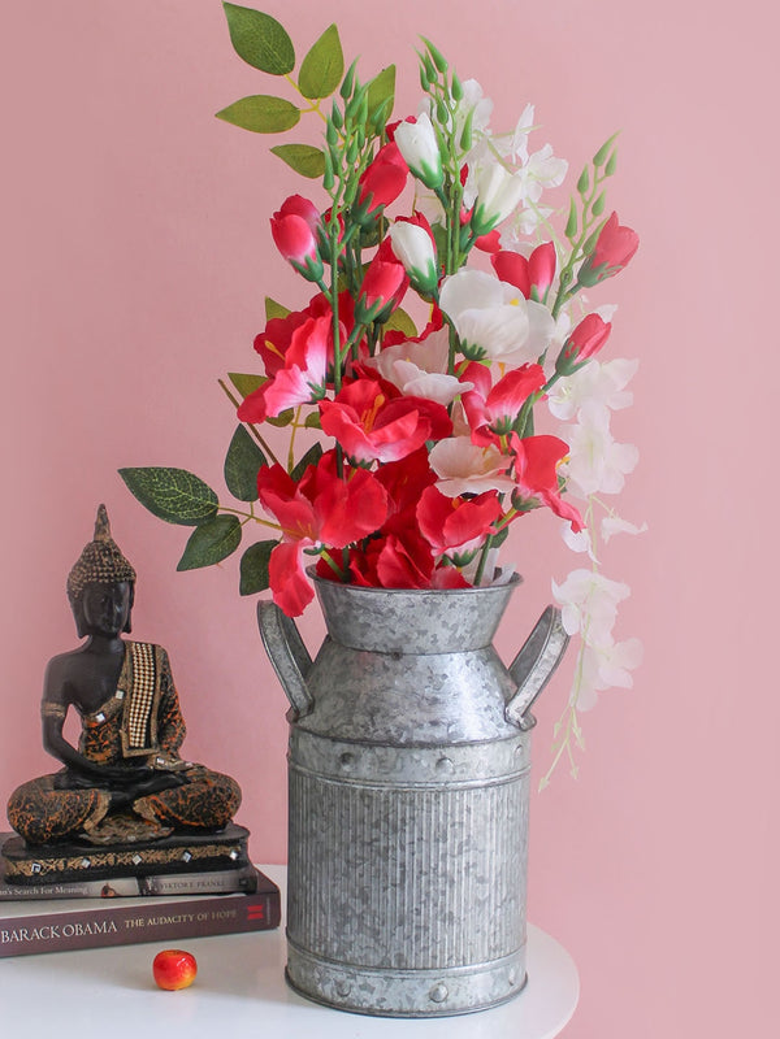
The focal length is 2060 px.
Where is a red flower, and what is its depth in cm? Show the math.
Location: (316, 520)
Edges: (273, 598), (349, 469)
Span in the image = √((349 - 273)² + (598 - 469)²) = 150 px
Real span ≈ 8.1 cm
Depth = focal length × real span / span in the image = 2060 × 8.1 / 150 = 111.2 cm
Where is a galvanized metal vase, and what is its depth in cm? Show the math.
Location: (407, 796)
Edges: (407, 1014), (411, 594)
Span in the image = √((411 - 407)² + (1014 - 594)²) = 420 px
Real span ≈ 24.0 cm
Depth = focal length × real span / span in the image = 2060 × 24.0 / 420 = 117.7 cm
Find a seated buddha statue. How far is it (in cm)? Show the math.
Location: (115, 726)
Edges: (99, 508), (128, 840)
Span in the image = √((128 - 99)² + (840 - 508)²) = 333 px
Real span ≈ 21.6 cm
Depth = focal length × real span / span in the image = 2060 × 21.6 / 333 = 133.6 cm
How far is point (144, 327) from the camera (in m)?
1.457
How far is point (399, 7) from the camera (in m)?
1.474
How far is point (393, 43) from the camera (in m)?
1.475
